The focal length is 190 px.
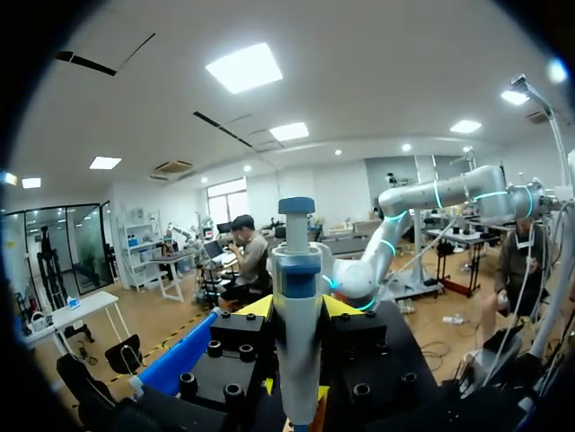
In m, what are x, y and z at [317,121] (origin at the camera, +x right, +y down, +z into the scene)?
(0.344, -1.708, 2.796)

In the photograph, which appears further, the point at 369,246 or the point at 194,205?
the point at 194,205

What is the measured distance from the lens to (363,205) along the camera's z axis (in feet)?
16.904

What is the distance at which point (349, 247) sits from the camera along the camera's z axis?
214.2 cm

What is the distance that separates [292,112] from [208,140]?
58.42 inches

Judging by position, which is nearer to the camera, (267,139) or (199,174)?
(267,139)

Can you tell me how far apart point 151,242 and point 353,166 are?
5.745 m

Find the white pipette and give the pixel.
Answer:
(296,307)

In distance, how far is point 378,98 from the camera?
2.060 metres

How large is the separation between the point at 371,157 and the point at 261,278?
4817 millimetres

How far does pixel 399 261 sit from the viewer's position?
340.1 centimetres

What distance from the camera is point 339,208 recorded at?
17.228 feet

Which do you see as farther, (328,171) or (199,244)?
(328,171)

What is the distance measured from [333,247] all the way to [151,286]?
396.8 cm

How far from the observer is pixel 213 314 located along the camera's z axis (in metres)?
0.383

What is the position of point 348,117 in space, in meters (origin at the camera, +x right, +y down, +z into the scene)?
(0.850, -1.775, 2.713)

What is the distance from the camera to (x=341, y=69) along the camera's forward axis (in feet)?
4.849

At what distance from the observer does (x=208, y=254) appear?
215.3 centimetres
